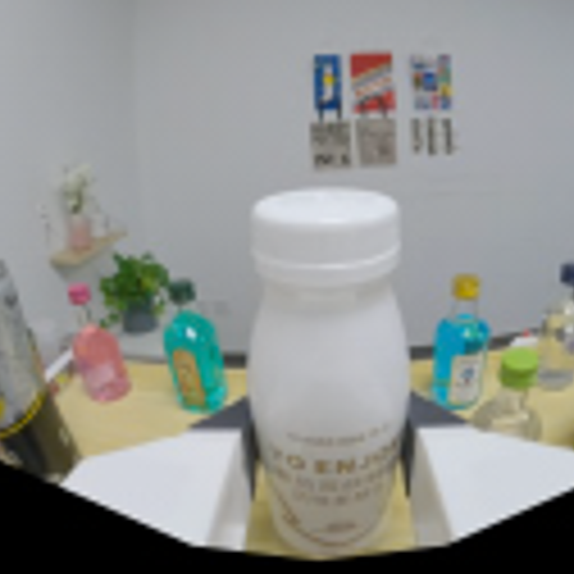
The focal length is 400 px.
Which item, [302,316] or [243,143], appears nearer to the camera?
[302,316]

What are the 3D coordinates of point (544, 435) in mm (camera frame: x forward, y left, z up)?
(216, -168, -112)

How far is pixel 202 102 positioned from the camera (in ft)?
5.92

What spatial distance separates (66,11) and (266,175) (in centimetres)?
124.2

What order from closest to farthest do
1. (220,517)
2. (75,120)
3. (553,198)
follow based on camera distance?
(220,517) → (75,120) → (553,198)

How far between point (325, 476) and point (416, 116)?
76.42 inches

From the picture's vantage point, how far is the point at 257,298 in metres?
2.17

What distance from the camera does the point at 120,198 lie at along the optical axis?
1807 mm

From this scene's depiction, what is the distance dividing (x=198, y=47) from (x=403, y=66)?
1.04 metres

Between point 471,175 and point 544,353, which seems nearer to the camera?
point 544,353

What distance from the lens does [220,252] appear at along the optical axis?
2.09m

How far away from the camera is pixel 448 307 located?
2.08 metres

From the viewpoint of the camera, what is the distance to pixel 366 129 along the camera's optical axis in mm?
1777

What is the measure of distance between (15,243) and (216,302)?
123.6 centimetres

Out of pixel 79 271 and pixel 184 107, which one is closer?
pixel 79 271

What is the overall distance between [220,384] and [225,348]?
81.17 inches

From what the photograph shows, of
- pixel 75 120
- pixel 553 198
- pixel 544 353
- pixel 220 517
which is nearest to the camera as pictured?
pixel 220 517

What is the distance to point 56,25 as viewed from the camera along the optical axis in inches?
42.81

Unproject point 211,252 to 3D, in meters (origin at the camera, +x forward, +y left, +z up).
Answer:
(2.096, 0.401, 0.172)

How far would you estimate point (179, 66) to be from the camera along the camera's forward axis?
5.725 feet

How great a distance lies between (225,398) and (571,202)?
2268 mm

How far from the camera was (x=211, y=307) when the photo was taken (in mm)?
2218

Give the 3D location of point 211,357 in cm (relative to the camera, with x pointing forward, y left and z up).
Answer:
(28.2, 5.4, -5.2)
